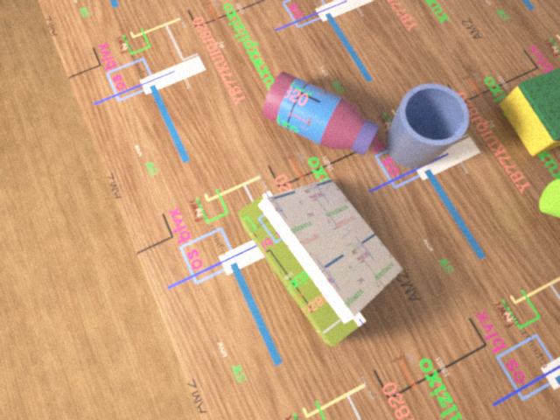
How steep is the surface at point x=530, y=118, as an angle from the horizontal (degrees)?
around 88 deg

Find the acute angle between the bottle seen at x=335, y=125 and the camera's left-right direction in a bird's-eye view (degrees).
around 28 deg

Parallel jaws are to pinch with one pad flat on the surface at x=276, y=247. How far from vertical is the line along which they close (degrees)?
around 0 deg

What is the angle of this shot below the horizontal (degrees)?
around 74 deg

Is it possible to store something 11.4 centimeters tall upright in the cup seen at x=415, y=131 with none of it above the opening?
no

